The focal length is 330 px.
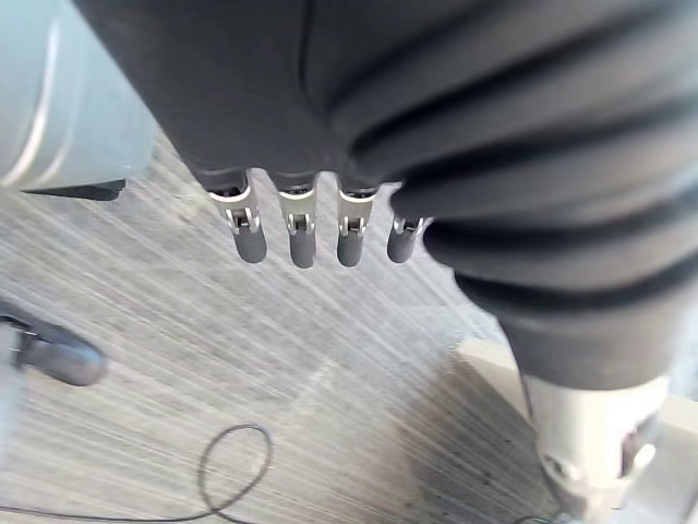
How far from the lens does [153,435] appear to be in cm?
63.2

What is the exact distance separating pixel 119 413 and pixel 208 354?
174 millimetres

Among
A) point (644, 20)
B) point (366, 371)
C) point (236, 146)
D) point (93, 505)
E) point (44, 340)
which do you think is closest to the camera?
point (644, 20)

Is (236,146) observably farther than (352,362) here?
No

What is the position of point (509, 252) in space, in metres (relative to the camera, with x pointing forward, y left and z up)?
(0.064, -0.029, 0.004)

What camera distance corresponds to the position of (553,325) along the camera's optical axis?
0.225 ft

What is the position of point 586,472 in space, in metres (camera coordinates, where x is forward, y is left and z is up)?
(0.123, -0.084, -0.074)

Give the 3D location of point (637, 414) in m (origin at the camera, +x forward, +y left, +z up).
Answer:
(0.097, -0.082, -0.042)

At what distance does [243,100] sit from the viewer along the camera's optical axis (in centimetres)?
6.2

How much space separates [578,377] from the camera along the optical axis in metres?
0.079

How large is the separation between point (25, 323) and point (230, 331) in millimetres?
304

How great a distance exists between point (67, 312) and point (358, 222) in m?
0.615

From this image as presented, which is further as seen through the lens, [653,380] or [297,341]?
[297,341]

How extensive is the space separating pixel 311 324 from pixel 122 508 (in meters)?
0.493

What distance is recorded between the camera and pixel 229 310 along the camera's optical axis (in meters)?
0.666

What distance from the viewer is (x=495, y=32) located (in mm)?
40

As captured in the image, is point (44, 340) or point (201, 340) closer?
point (44, 340)

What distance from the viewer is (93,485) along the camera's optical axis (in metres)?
0.596

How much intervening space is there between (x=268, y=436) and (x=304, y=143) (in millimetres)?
818

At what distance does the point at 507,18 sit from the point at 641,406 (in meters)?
0.110

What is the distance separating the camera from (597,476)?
12.3cm

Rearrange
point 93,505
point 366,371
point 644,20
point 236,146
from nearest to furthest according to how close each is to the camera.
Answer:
point 644,20, point 236,146, point 93,505, point 366,371

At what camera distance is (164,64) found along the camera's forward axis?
55 millimetres
